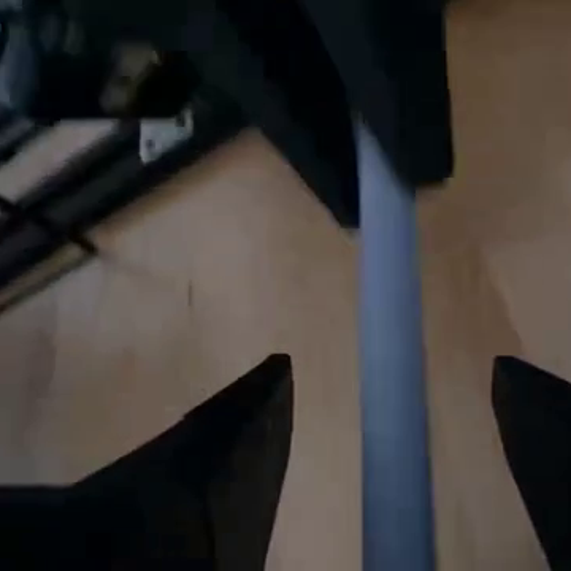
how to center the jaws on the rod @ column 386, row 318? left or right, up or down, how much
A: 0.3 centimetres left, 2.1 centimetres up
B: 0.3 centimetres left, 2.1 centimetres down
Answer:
A
